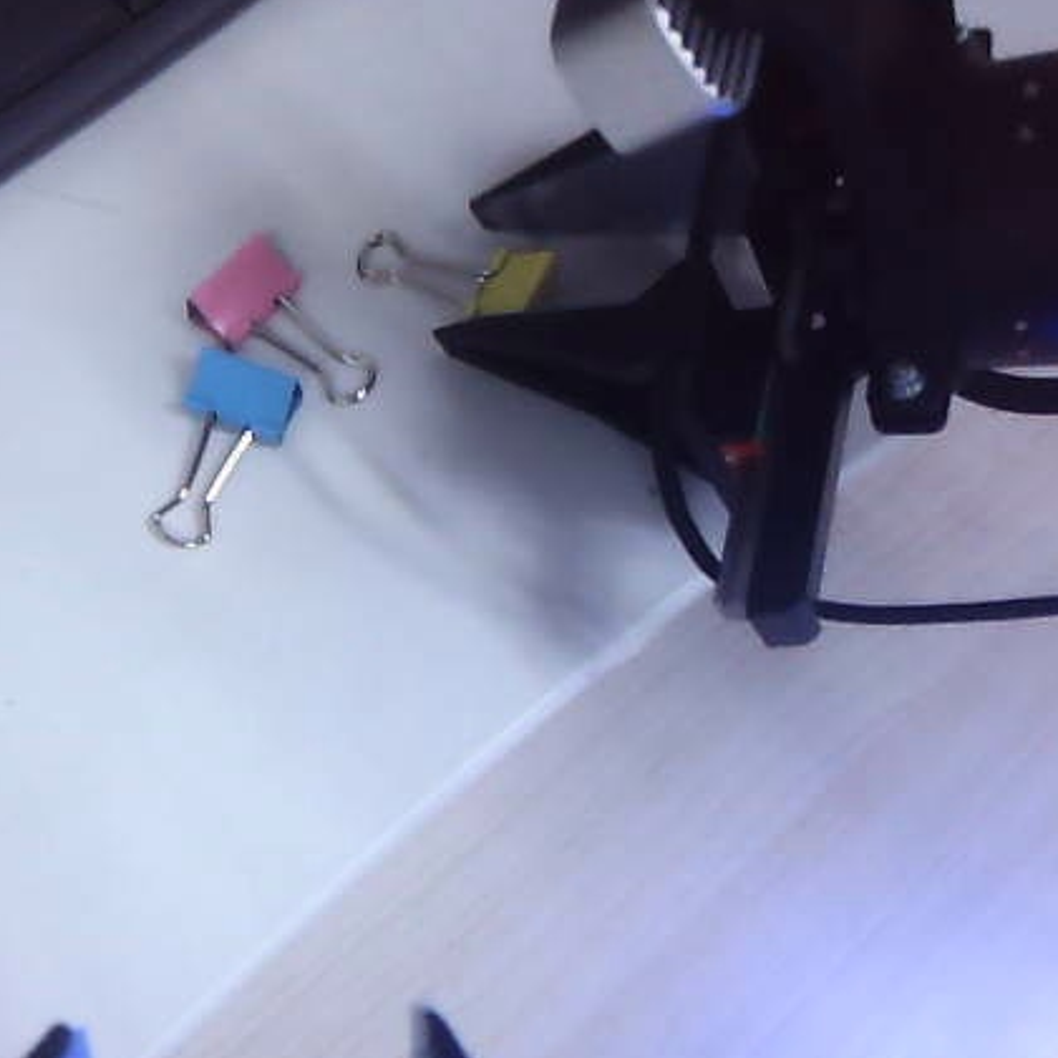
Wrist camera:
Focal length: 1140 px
How wide is the pink clip at <250, 288>, for grasping purposes? Tell me briefly. Roughly 1.7 cm.
distance camera the pink clip at <250, 288>
Answer in a sentence. It's 28.6 cm away.
wondering how long the pink clip at <250, 288> is
Tell me briefly. around 2.8 cm
